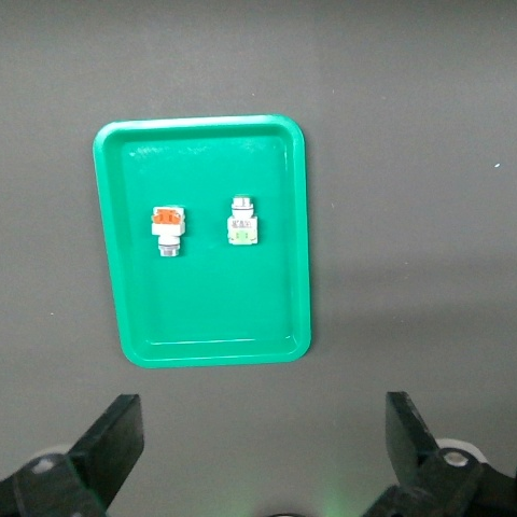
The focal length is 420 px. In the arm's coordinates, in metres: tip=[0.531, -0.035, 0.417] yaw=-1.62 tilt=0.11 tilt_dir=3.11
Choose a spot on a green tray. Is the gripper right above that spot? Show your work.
Green tray: at (218, 304)
Going straight down, the gripper lands at: (283, 248)
Error right in the image ≈ -0.096 m
Error up in the image ≈ -0.079 m
Image right, in the arm's axes = (cos(yaw), sin(yaw)) = (cos(-1.62), sin(-1.62)) = (-0.049, -0.999)
Image up, in the arm's axes = (-sin(yaw), cos(yaw)) = (0.999, -0.049)
Move = error right · image right + error up · image up = -0.096 · (-0.049, -0.999) + (-0.079) · (0.999, -0.049) = (-0.074, 0.100) m
Target = tip + move = (0.531, -0.035) + (-0.074, 0.100) = (0.457, 0.065) m
Length of the move = √((-0.074)² + 0.100²) = 0.124 m
Lined up (within 0.02 m)? 0.124 ≥ 0.02, so no
